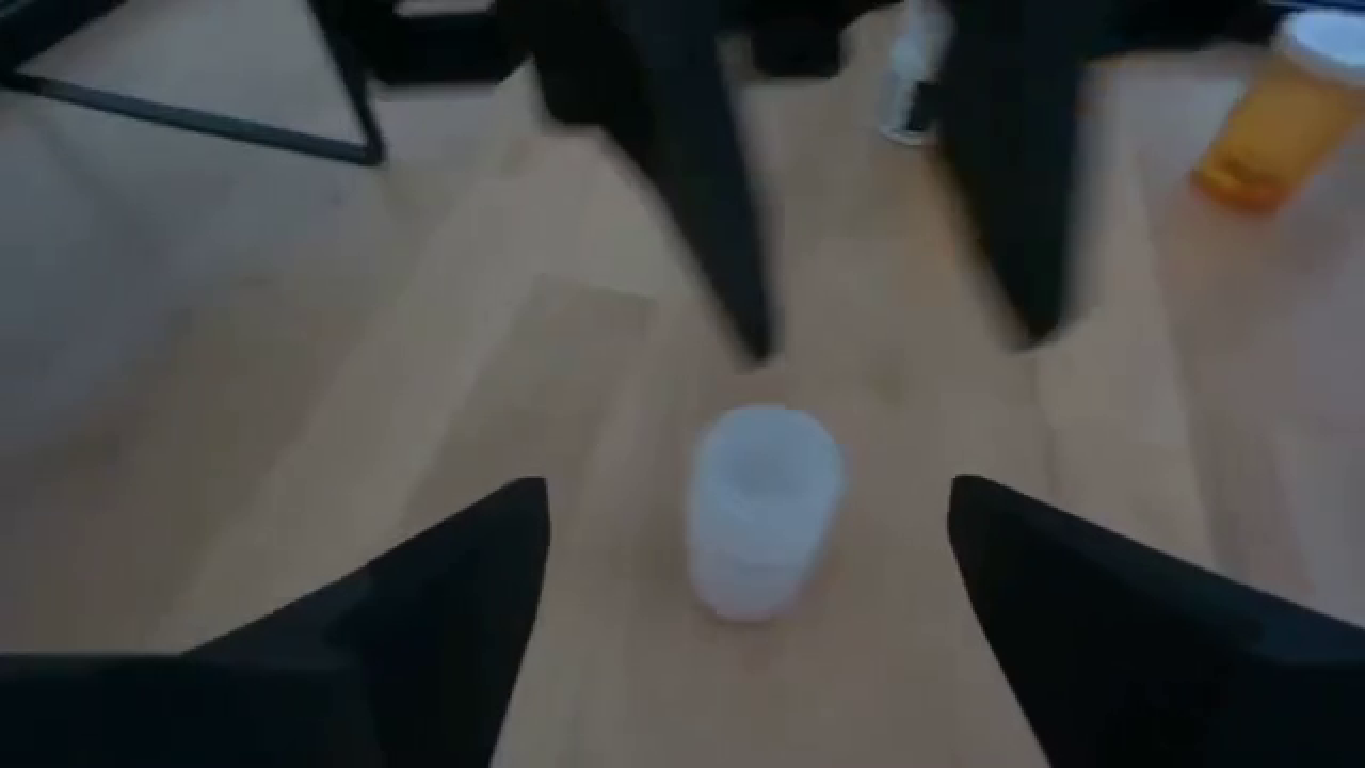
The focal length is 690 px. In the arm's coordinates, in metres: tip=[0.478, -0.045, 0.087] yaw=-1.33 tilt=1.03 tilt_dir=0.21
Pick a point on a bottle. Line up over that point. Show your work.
Bottle: at (762, 513)
Where the gripper would land: (713, 681)
Offset right in the image ≈ 0.007 m
Offset up in the image ≈ 0.020 m
Image right, in the arm's axes = (cos(yaw), sin(yaw)) = (cos(-1.33), sin(-1.33)) = (0.238, -0.971)
Image up, in the arm's axes = (-sin(yaw), cos(yaw)) = (0.971, 0.238)
Move = offset right × image right + offset up × image up = 0.007 × (0.238, -0.971) + 0.020 × (0.971, 0.238) = (0.021, -0.002) m
New position = tip + move = (0.478, -0.045) + (0.021, -0.002) = (0.499, -0.047) m
Length of the move = √(0.021² + (-0.002)²) = 0.021 m
Lined up before moving (within 0.02 m)? 0.021 ≥ 0.02, so no
